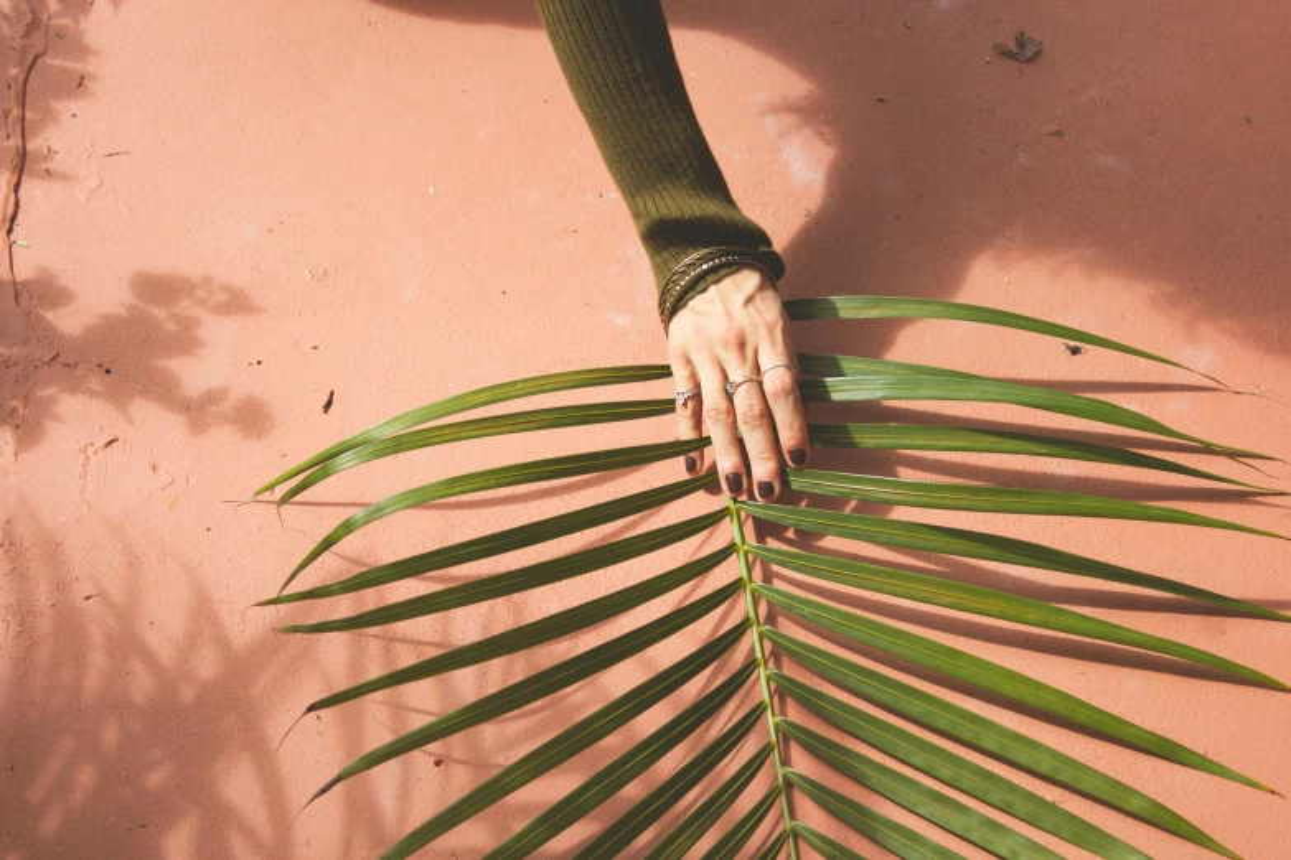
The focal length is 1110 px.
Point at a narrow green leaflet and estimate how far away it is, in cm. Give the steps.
Pixel: (996, 608)
Opposite edges: (749, 549), (1288, 687)
Apparent size = √((1288 − 749)² + (687 − 549)²) = 556 px
Actual size ≈ 35.8 cm
Depth = focal length × actual size ÷ apparent size = 1110 × 35.8 ÷ 556 = 71.5 cm
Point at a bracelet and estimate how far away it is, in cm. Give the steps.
Pixel: (698, 269)
Opposite edges: (660, 297), (749, 251)
Apparent size = √((749 − 660)² + (297 − 251)²) = 100 px
Actual size ≈ 7.4 cm
Depth = focal length × actual size ÷ apparent size = 1110 × 7.4 ÷ 100 = 82.1 cm
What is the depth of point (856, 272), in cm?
94.5
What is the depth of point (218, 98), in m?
1.048
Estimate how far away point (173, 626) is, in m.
0.872
